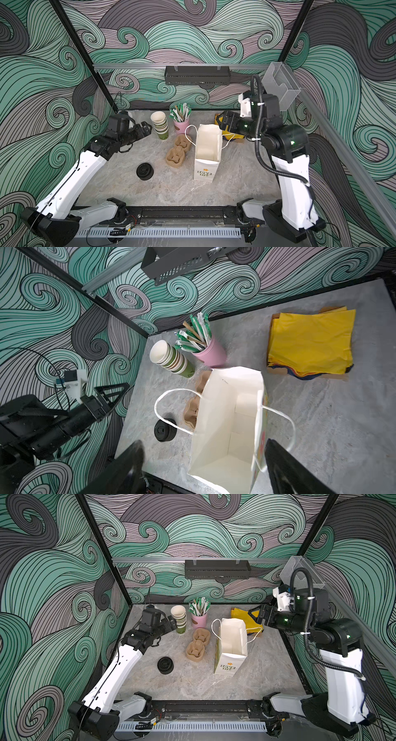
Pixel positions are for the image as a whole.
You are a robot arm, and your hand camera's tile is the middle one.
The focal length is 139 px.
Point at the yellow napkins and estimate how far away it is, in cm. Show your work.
Location: (310, 343)
Edges: (311, 314), (311, 379)
Size in the image = 379 - 314 = 65 px
Physical size ≈ 21.4 cm
Distance = focal length · physical size / size in the image = 139 · 21.4 / 65 = 45.8 cm
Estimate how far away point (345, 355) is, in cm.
38.5
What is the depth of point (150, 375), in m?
0.827
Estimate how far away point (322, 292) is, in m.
0.540
